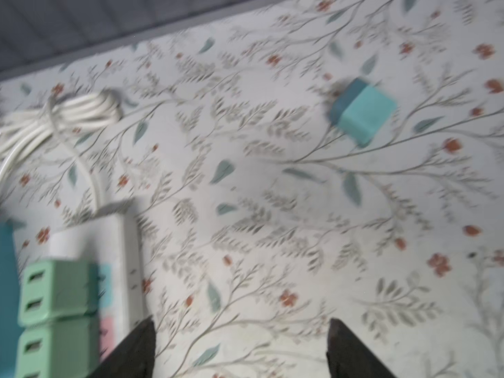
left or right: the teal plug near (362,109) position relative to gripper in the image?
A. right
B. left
A

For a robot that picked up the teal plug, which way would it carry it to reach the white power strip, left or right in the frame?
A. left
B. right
A

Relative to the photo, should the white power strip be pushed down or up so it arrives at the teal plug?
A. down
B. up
B

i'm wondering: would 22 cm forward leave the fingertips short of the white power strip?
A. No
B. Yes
A

